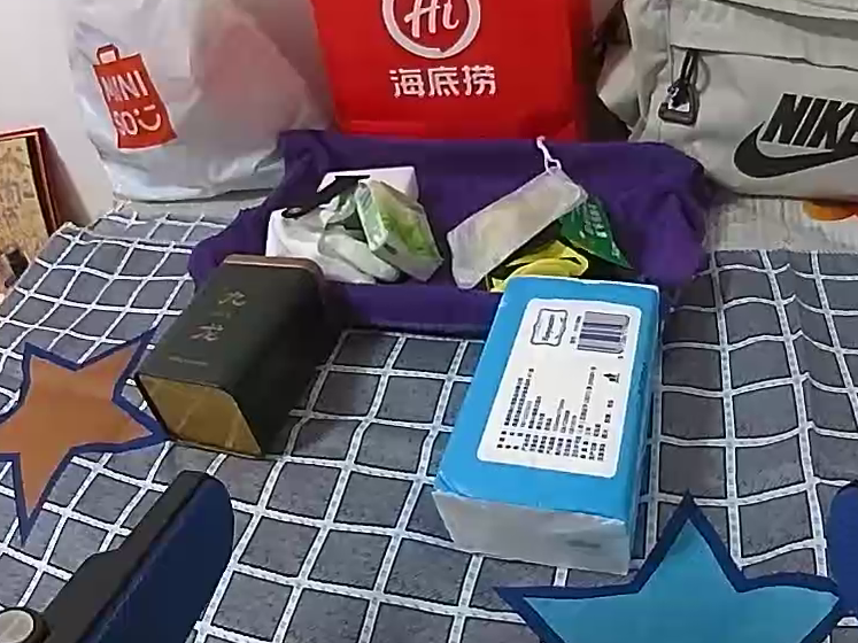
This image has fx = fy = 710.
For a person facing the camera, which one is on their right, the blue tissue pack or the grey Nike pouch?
The blue tissue pack
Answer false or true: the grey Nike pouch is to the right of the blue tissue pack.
True
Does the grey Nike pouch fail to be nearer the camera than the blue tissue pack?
Yes
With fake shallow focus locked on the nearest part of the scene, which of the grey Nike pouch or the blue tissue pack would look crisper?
The blue tissue pack
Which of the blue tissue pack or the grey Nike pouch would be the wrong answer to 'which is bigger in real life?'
The blue tissue pack
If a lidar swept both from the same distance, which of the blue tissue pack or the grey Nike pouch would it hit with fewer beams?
The blue tissue pack
